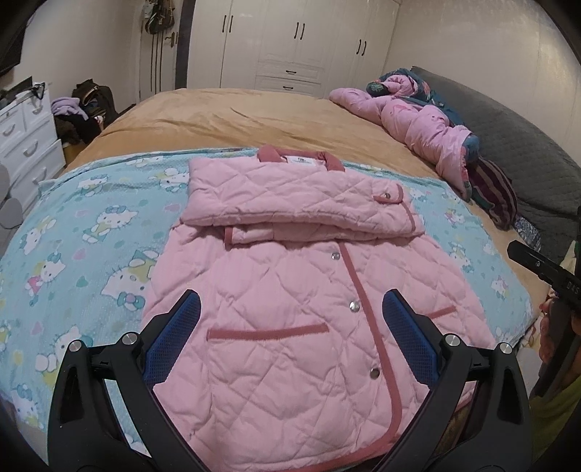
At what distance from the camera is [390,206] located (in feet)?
1.417

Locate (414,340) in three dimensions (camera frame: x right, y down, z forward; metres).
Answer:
(0.052, 0.046, 0.076)

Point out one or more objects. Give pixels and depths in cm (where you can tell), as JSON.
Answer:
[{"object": "light blue cartoon-cat blanket", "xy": [90, 254]}, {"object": "pink quilted jacket", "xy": [290, 309], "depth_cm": 27.0}, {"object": "bed", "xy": [236, 120], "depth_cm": 83.6}]

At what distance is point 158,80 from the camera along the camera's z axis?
205.9 centimetres

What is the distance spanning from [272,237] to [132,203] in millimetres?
320

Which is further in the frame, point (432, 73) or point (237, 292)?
point (432, 73)

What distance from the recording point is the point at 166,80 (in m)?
2.045

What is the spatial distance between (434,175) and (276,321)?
0.976 m

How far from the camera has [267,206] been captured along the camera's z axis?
0.346m

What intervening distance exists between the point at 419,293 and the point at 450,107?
1.707 metres

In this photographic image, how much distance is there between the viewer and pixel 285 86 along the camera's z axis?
7.466 ft

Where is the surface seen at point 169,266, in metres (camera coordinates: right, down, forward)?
(-0.168, 0.048, 0.276)

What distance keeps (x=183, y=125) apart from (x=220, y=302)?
76.0 cm

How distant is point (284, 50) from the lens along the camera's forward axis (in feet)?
6.340

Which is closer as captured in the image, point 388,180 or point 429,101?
point 388,180

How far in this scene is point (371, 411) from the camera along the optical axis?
0.187 m

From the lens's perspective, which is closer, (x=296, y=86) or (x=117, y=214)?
(x=117, y=214)

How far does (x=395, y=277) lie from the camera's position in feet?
1.129
